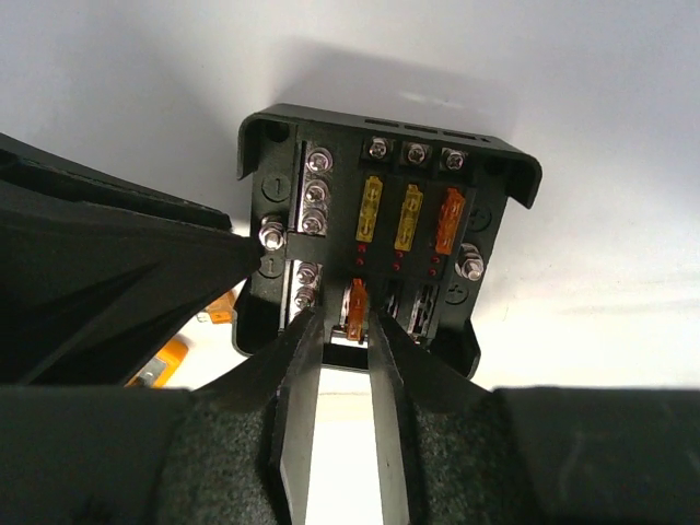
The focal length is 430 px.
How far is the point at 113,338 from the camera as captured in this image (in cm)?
11.7

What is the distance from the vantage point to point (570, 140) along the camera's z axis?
5.88 inches

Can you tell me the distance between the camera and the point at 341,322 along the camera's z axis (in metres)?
0.15

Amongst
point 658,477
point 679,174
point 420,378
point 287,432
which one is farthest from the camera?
point 679,174

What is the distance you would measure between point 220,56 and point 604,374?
0.20m

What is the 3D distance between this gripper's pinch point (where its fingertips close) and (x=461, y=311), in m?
0.05

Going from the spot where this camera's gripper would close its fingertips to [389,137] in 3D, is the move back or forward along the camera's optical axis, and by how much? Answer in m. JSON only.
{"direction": "back", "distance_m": 0.028}

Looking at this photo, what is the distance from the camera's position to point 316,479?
230 millimetres

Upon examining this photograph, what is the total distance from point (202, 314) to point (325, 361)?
62mm

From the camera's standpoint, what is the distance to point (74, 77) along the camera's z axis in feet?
0.48

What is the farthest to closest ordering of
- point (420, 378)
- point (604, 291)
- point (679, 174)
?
point (604, 291)
point (679, 174)
point (420, 378)

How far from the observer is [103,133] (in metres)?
0.15

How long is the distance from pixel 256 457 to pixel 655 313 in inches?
7.38

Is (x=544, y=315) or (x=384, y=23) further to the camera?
(x=544, y=315)

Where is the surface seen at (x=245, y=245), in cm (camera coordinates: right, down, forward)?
(-3.5, -0.6, 13.9)

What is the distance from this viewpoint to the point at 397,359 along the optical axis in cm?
9.5

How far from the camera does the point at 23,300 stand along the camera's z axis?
9.5 centimetres

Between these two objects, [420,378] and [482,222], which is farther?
[482,222]

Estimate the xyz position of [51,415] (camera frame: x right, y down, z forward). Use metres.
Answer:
(-0.023, 0.011, 0.032)

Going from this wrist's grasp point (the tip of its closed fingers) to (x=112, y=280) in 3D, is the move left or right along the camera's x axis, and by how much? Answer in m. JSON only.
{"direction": "left", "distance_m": 0.055}

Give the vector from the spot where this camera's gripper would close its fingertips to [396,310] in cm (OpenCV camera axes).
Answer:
(2.1, -0.2, 0.5)

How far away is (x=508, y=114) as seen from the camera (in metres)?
0.15

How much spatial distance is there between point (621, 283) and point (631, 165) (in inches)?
1.92

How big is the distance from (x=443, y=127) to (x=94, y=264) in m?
0.12

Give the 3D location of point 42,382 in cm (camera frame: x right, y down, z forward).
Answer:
(-7.8, 2.9, 10.7)

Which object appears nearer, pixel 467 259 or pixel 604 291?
pixel 467 259

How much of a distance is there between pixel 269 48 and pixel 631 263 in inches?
6.19
